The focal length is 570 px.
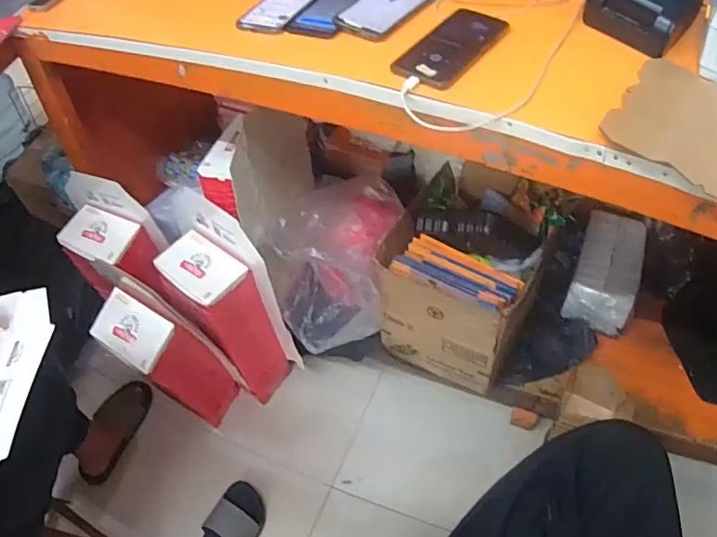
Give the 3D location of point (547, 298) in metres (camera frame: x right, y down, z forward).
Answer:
(0.428, 0.069, 1.248)

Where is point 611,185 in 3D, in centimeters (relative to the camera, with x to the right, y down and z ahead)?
(28.0, -9.4, 59.1)

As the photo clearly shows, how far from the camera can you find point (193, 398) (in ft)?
4.23

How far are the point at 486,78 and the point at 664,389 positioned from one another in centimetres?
85.8

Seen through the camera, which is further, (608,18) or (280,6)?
(280,6)

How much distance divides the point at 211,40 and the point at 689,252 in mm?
1137

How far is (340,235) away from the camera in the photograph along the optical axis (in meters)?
1.17

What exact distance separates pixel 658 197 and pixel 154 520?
123.9 cm

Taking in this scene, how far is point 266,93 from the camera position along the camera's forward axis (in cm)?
74.2

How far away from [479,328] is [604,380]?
0.24 metres

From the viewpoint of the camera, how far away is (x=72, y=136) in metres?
1.16

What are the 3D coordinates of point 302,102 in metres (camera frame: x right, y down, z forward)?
(-0.079, -0.217, 0.730)

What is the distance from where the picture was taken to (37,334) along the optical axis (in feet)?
2.02

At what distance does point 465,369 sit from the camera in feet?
3.54

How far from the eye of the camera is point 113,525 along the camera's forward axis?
47.47 inches

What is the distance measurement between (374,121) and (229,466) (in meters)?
0.93

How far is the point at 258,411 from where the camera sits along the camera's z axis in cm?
134.0

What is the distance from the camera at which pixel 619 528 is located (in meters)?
0.41

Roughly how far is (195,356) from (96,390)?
418 mm
